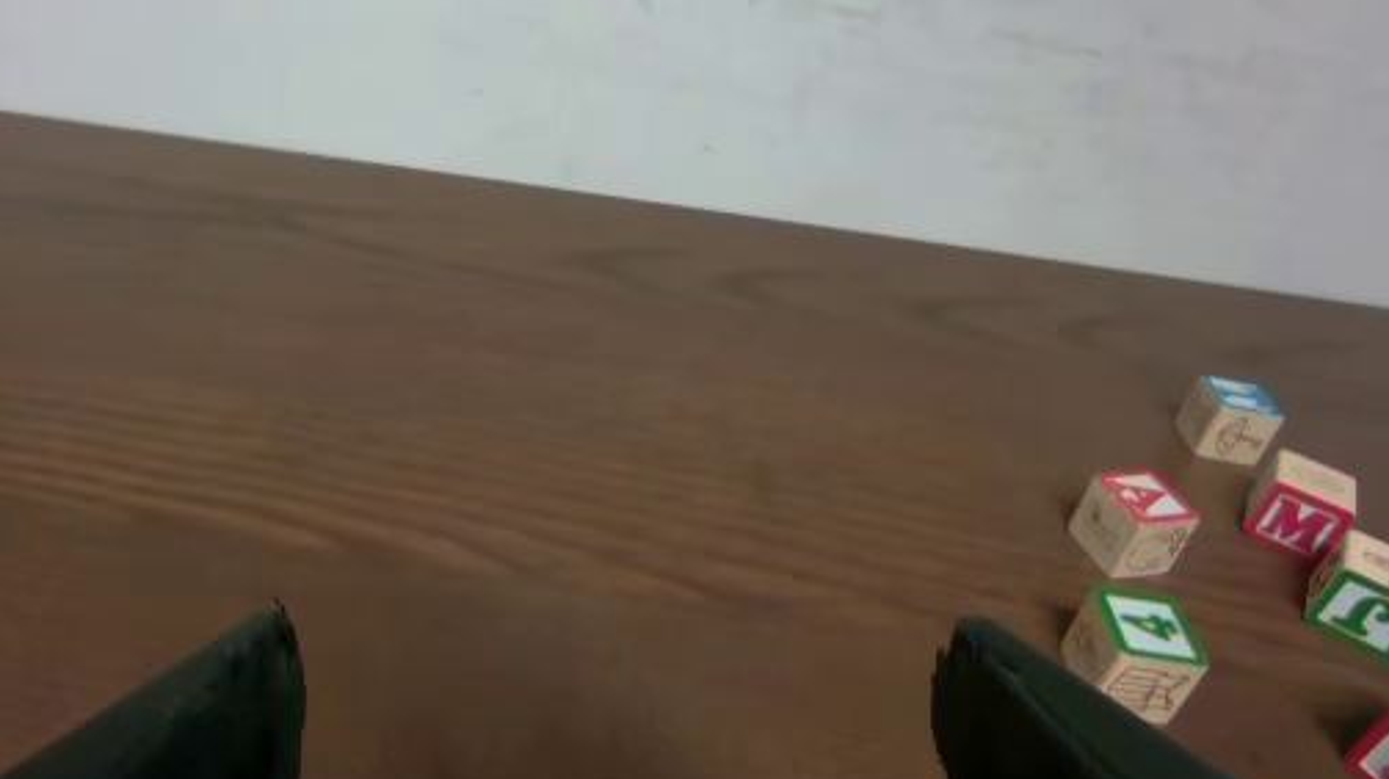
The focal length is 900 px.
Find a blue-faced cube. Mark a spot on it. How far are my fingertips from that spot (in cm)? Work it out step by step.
Where the fingertips would meet: at (613, 662), depth: about 9.5 cm
Blue-faced cube: at (1232, 415), depth: about 41.9 cm
Ahead = object depth - fingertip depth = 41.9 - 9.5 = 32.4 cm
Right of the fingertips: about 28.8 cm
Down from the fingertips: about 0.0 cm
Straight-line distance = sqrt(ahead^2 + right^2 + down^2) = sqrt(32.4^2 + 28.8^2 + 0.0^2) = 43.3 cm
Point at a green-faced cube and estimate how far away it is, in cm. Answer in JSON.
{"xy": [1373, 587], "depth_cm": 32.9}
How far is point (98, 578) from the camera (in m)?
0.299
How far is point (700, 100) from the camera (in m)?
0.573
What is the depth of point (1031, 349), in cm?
50.5
